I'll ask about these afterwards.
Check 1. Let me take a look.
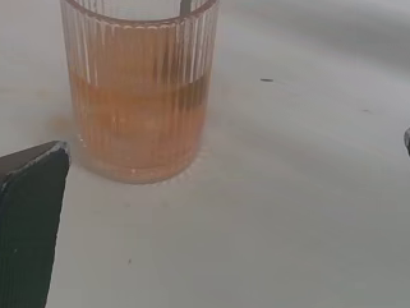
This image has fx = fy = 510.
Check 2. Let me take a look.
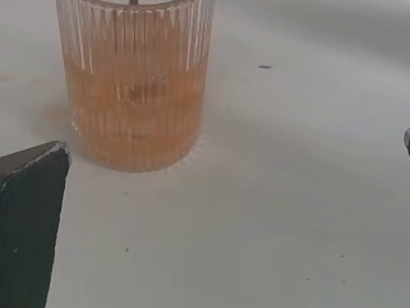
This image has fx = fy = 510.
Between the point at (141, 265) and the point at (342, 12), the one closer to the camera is the point at (141, 265).
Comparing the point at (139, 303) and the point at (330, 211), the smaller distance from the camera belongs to the point at (139, 303).
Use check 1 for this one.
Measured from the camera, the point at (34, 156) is 3.4 inches away.
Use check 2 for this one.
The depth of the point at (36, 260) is 3.3 inches.
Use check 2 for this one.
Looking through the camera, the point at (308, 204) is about 9.4 inches away.
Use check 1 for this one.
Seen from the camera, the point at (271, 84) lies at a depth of 12.1 inches.
